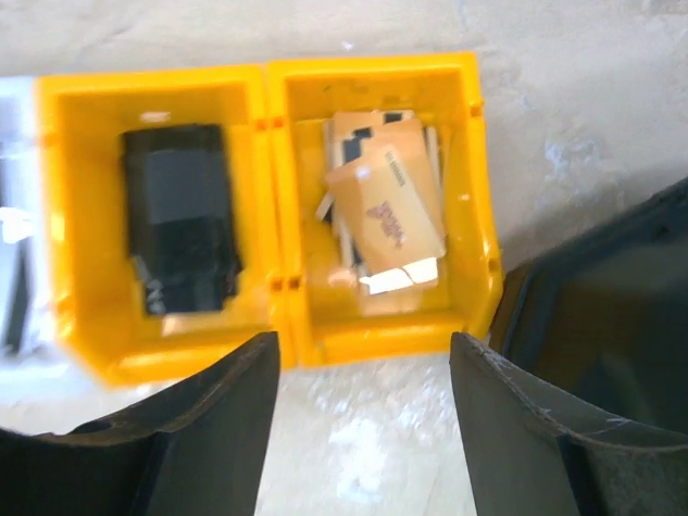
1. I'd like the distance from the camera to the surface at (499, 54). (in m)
Approx. 0.341 metres
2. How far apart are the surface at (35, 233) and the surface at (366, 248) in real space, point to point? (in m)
Approx. 0.188 metres
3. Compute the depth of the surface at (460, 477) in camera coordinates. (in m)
Approx. 0.336 metres
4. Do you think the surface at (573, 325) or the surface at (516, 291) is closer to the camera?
The surface at (573, 325)
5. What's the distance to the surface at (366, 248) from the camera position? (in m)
Approx. 0.319 metres
